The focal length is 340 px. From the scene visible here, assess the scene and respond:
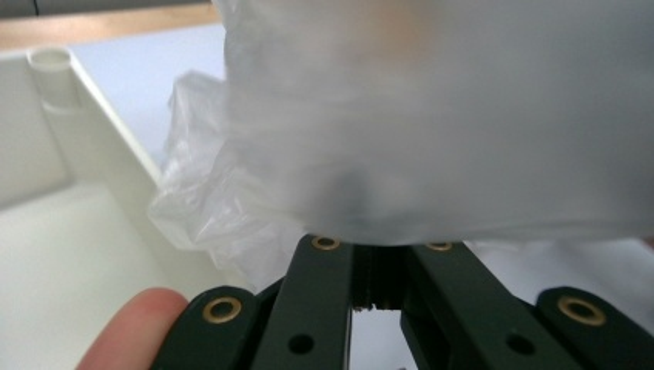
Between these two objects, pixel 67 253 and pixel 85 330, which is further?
pixel 67 253

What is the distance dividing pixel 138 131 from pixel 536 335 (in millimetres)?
269

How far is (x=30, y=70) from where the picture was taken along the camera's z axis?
163mm

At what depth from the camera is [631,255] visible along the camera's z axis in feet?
0.943

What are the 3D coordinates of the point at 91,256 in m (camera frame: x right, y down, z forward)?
(-0.130, 0.040, 0.184)

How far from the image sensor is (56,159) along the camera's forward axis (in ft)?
0.644

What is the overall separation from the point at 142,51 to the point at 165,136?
114mm

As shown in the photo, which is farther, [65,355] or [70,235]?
[70,235]

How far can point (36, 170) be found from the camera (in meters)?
0.192

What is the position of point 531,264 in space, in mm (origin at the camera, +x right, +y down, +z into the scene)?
(158, 61, 257)

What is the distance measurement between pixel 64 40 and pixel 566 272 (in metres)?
0.487

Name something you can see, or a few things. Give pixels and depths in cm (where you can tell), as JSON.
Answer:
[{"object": "bag", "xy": [431, 116]}, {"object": "empty white tray", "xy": [99, 145], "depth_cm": 18.2}]

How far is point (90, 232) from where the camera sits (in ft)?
0.630

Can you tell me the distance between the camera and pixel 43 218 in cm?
19.1

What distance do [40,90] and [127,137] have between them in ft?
0.228

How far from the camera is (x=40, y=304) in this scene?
16.5cm

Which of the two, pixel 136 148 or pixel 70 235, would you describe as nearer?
pixel 136 148

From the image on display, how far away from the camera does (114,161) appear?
17.1 centimetres
